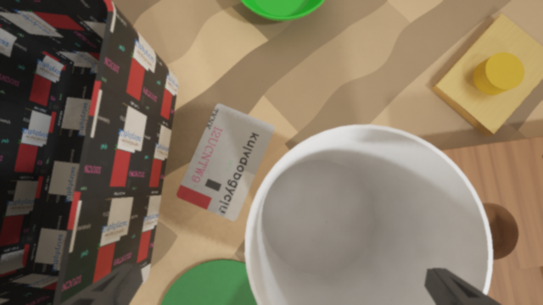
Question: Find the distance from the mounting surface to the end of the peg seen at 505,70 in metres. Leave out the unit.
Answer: 0.015

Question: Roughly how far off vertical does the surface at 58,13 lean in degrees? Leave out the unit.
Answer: 0

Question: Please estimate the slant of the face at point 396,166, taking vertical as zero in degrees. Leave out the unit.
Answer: 0

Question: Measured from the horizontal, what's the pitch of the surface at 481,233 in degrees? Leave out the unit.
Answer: 90

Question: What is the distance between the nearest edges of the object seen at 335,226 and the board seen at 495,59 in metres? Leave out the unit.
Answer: 0.099

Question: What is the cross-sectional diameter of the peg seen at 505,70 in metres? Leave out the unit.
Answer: 0.031

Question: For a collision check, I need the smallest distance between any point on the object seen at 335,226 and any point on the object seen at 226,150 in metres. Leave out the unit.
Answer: 0.013

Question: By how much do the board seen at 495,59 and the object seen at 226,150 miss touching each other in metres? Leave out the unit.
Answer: 0.139

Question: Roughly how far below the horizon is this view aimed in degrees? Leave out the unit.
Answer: 83

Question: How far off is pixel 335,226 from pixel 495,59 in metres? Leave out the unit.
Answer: 0.182

